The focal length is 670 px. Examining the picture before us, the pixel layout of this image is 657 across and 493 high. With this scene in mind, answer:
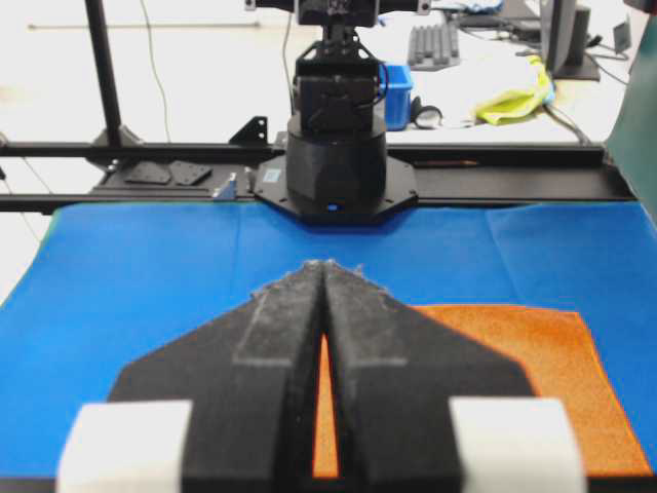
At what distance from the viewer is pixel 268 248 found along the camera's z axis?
59.5 cm

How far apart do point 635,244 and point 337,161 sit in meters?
0.28

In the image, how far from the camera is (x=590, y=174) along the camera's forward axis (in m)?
0.72

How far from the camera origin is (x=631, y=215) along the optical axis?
0.66 meters

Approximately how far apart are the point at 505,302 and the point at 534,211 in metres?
0.16

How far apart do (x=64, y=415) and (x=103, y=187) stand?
0.32m

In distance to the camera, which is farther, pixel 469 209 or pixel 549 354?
pixel 469 209

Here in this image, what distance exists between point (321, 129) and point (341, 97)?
3.9 cm

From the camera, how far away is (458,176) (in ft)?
2.35

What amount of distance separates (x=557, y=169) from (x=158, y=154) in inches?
17.63

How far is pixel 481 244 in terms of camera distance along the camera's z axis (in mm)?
606

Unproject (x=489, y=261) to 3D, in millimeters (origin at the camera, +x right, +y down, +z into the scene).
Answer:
(145, 5, 582)

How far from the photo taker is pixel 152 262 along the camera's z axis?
58.7cm

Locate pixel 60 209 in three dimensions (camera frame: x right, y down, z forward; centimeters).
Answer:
(-26.4, -4.7, 66.7)

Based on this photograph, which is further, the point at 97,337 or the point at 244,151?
the point at 244,151

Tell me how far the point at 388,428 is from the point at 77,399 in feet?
1.39

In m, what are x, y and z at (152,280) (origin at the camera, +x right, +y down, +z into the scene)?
(-0.145, 0.021, 0.565)

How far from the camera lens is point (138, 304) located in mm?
538

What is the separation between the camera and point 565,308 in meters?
0.53

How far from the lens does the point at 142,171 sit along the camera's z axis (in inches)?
28.73
